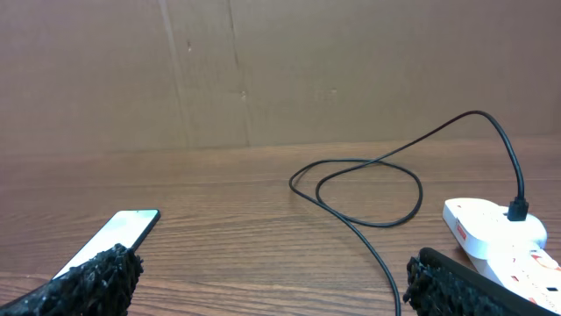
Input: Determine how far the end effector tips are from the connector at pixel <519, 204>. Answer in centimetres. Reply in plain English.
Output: The gap between the jaw tips and the connector at pixel <519, 204> is about 28 centimetres.
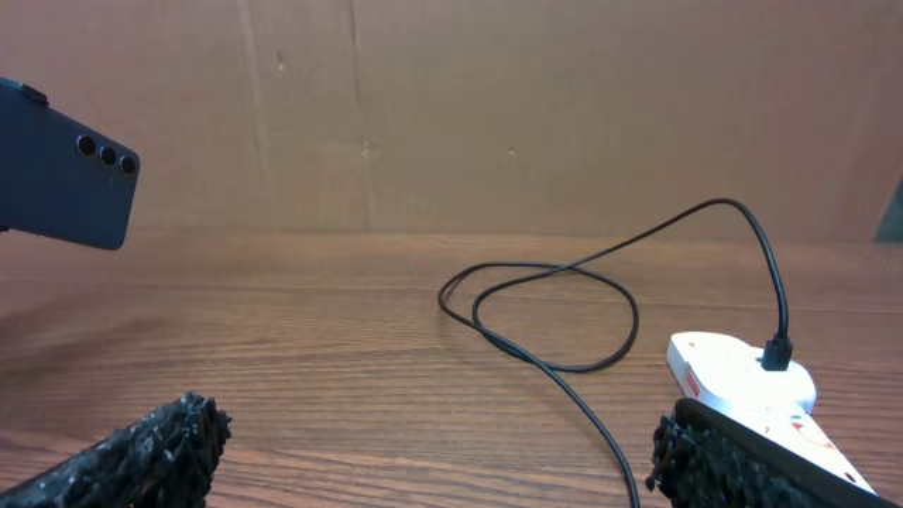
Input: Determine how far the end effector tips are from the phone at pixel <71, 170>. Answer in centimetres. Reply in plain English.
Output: The gap between the jaw tips and the phone at pixel <71, 170> is about 31 centimetres.
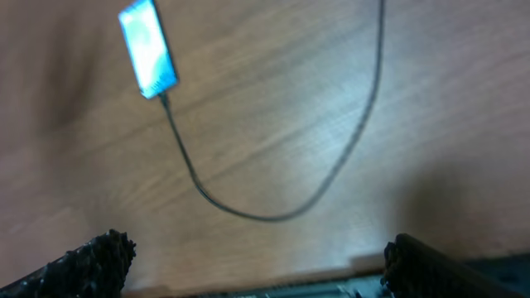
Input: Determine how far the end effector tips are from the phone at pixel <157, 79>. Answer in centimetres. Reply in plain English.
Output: The gap between the jaw tips and the phone at pixel <157, 79> is about 41 centimetres.
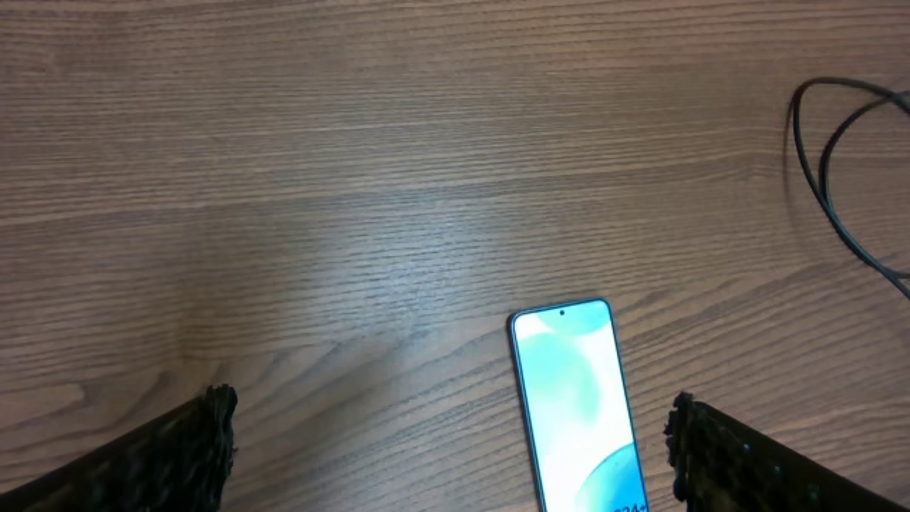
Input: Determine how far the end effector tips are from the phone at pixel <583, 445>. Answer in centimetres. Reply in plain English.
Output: The gap between the jaw tips and the phone at pixel <583, 445> is about 25 centimetres.
